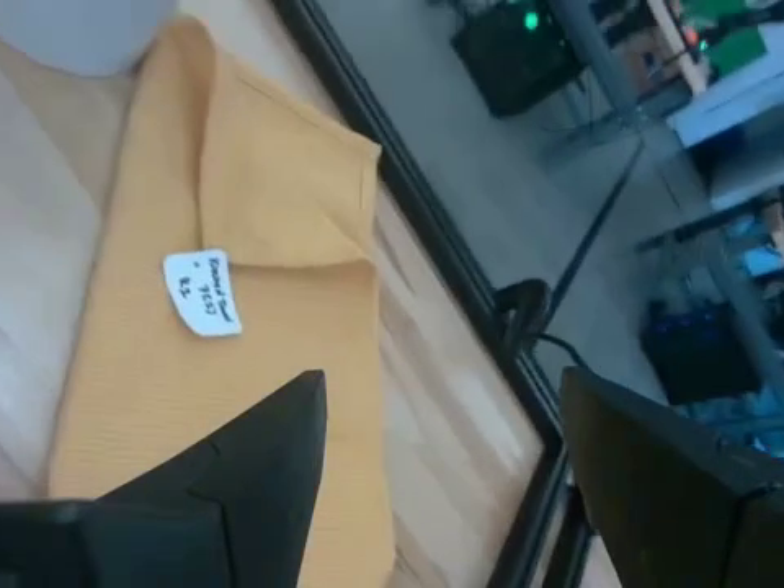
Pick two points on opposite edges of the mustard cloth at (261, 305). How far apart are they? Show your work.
Actual size ≈ 17.6 cm
Edge pixels: (95, 266), (376, 332)
Size in the image = √((376 − 95)² + (332 − 266)²) = 289 px
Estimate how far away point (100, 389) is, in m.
0.237
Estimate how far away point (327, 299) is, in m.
0.346
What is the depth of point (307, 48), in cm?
43.4
